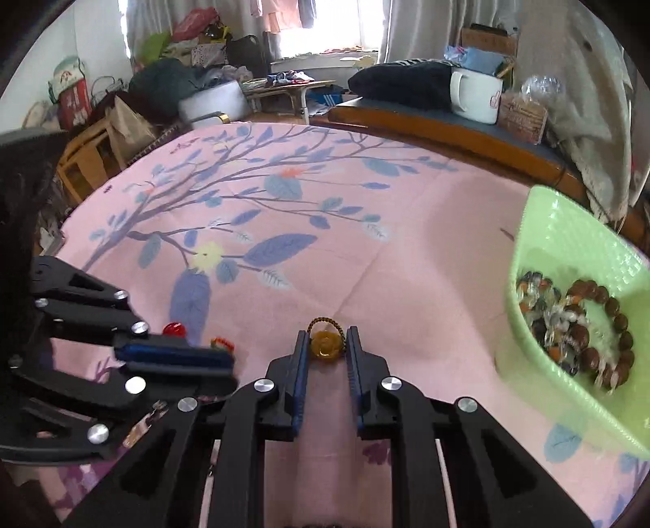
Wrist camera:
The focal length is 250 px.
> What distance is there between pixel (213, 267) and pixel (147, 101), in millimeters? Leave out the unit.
1622
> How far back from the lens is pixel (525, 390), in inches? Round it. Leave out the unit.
3
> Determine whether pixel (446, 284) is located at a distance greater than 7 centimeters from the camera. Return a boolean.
True
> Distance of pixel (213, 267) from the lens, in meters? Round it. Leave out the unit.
0.17
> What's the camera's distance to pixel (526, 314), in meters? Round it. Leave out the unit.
0.11
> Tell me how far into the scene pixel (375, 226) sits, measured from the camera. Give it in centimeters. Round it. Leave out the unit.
19
